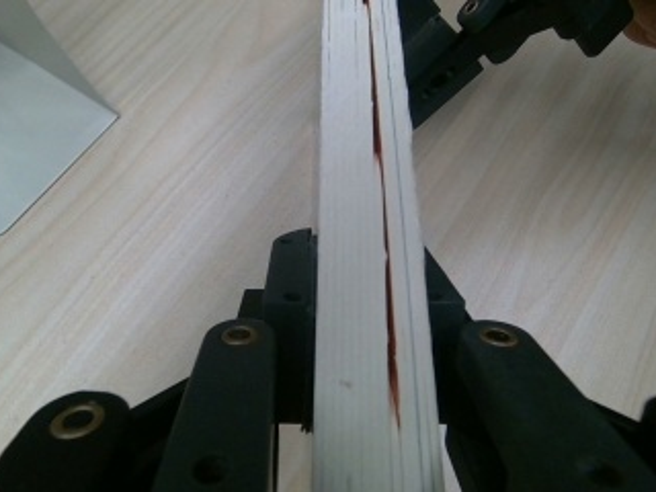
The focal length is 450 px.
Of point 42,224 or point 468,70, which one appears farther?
point 42,224

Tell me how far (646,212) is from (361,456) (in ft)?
0.719

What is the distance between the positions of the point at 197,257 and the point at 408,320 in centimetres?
14.1

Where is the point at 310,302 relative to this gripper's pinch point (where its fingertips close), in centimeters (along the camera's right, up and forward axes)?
(-0.8, -0.3, -3.1)

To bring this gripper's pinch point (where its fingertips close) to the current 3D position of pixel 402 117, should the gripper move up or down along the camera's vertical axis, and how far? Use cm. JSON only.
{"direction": "up", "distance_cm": 3.6}

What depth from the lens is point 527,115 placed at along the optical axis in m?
0.235

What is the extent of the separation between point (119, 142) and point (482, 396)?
0.685 ft

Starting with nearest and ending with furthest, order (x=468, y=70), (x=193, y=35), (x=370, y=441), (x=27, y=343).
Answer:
(x=370, y=441) < (x=468, y=70) < (x=27, y=343) < (x=193, y=35)

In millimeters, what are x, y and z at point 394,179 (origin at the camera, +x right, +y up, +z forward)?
(13, 14, 91)

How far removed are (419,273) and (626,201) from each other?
0.622ft

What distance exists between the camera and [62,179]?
0.206 metres

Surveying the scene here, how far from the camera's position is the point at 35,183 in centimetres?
20.3

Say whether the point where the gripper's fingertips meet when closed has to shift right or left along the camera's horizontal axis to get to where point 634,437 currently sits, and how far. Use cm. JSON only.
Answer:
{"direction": "right", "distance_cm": 3.8}

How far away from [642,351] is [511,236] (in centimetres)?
7.0

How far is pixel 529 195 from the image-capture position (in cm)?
21.7

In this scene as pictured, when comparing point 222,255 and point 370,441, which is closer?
point 370,441

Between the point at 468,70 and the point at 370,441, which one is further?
the point at 468,70

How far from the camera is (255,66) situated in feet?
0.779

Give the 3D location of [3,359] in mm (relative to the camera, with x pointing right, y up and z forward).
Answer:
(-133, -46, 174)

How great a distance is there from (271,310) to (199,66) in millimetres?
196

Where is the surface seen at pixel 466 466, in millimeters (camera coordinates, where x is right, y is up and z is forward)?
(21, -34, 68)

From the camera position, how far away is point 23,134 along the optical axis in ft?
0.698

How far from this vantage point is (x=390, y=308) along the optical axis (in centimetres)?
7.6

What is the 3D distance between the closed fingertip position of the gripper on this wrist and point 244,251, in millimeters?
94

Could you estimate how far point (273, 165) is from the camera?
8.50 inches

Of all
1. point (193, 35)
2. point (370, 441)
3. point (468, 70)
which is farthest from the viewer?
point (193, 35)

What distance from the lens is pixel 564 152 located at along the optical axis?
22.8 cm
